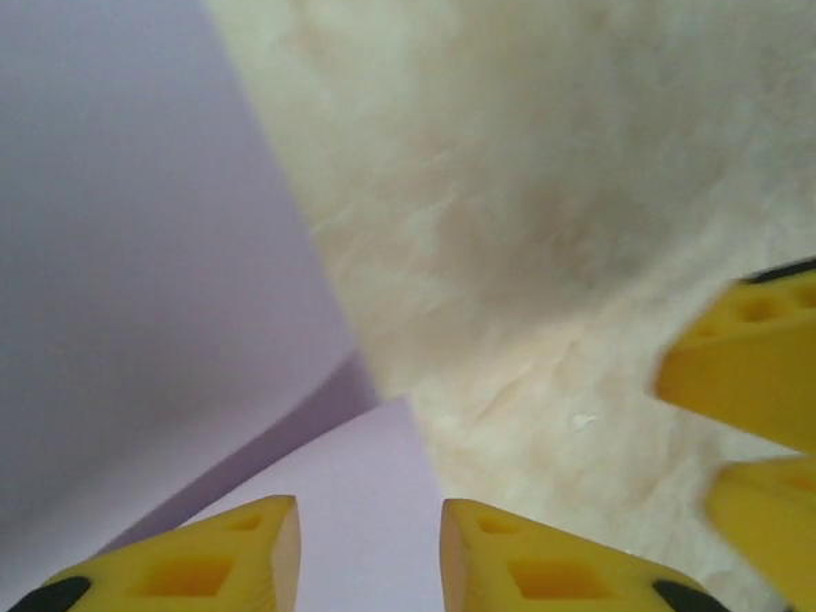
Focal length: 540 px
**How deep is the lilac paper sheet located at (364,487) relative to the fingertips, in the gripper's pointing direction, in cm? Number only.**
4.3

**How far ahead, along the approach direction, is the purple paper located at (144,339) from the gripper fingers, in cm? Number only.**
3.0

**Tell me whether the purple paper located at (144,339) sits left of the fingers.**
Yes

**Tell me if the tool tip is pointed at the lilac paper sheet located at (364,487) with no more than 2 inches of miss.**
Yes

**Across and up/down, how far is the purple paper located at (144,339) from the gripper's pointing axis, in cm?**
left by 4.7 / up by 2.0

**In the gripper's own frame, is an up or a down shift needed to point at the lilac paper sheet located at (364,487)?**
down

